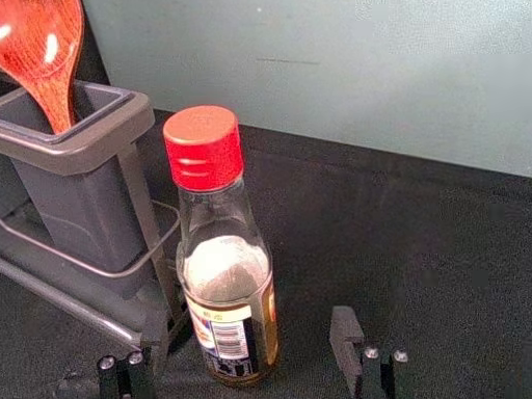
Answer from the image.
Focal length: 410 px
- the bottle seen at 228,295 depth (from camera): 18.8 cm
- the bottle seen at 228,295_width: 4.1 cm
